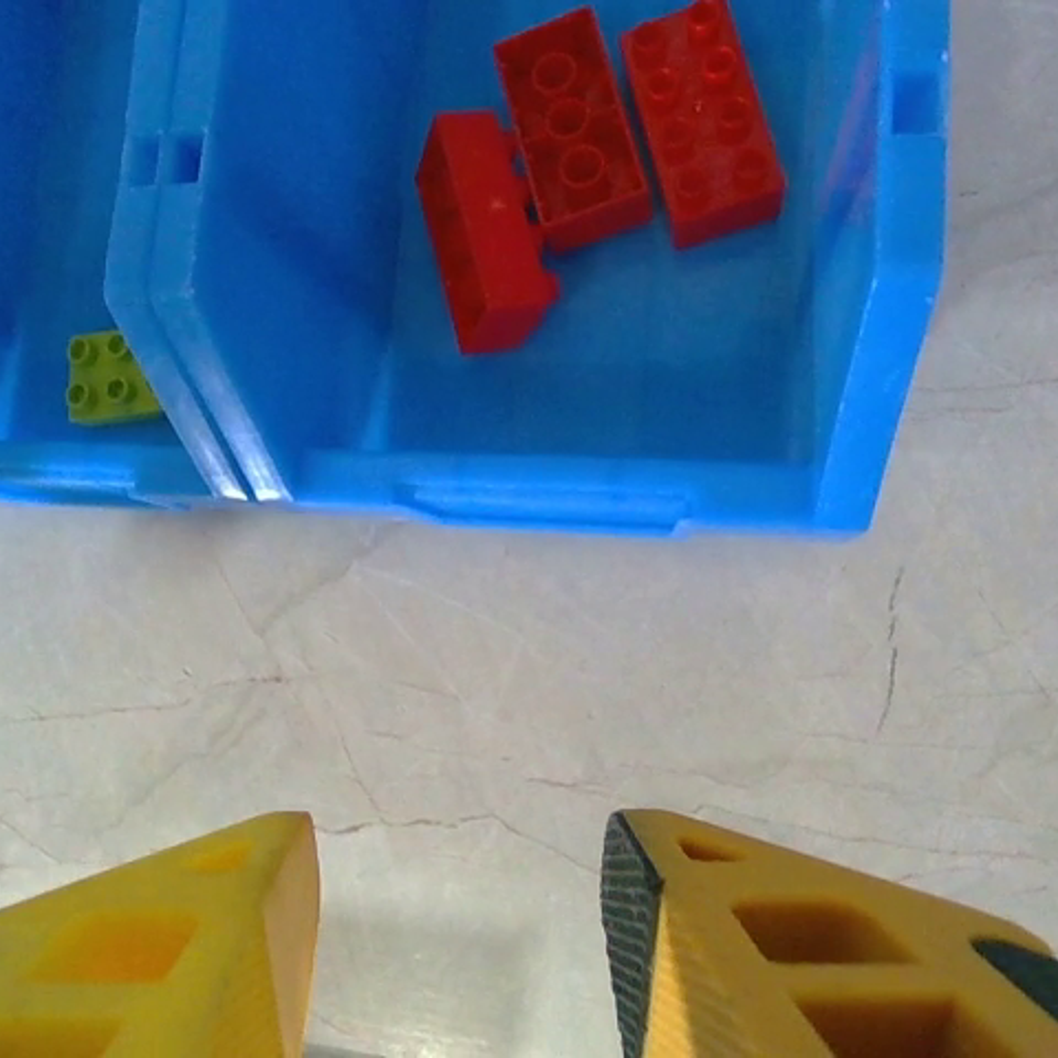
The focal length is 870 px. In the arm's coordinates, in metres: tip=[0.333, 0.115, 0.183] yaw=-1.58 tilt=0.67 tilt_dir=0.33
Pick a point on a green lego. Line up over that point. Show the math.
Green lego: at (109, 391)
Going straight down, the gripper lands at: (606, 741)
Gap right in the picture ≈ -0.165 m
Gap up in the picture ≈ 0.118 m
Picture right, in the arm's axes = (cos(yaw), sin(yaw)) = (cos(-1.58), sin(-1.58)) = (-0.009, -1.000)
Picture up, in the arm's axes = (-sin(yaw), cos(yaw)) = (1.000, -0.009)
Move = gap right × picture right + gap up × picture up = -0.165 × (-0.009, -1.000) + 0.118 × (1.000, -0.009) = (0.119, 0.164) m
Target = tip + move = (0.333, 0.115) + (0.119, 0.164) = (0.452, 0.279) m
Distance to move = √(0.119² + 0.164²) = 0.203 m
Lined up already (within 0.02 m)? 0.203 ≥ 0.02, so no
